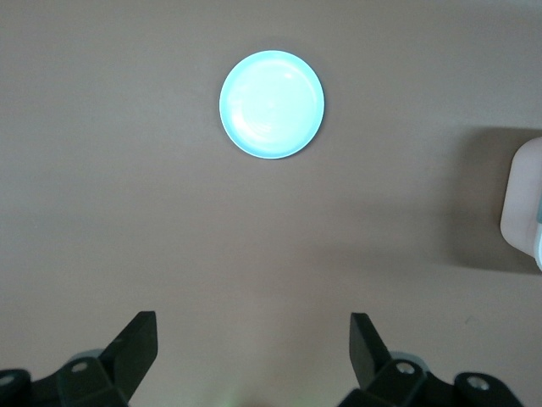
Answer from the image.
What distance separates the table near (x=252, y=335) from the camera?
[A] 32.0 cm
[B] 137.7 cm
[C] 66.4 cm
C
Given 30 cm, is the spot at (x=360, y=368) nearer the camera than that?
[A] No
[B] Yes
B
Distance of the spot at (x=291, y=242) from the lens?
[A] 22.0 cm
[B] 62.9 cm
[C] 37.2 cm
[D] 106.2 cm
B
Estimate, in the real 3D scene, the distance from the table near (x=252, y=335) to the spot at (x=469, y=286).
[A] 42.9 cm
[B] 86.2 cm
A
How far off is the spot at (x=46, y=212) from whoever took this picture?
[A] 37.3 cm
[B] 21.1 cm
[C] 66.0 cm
C
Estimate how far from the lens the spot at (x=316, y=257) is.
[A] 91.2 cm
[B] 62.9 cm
B
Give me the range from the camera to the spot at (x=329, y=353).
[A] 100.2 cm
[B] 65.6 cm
B
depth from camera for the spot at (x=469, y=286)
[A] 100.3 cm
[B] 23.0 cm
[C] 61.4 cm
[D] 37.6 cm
C
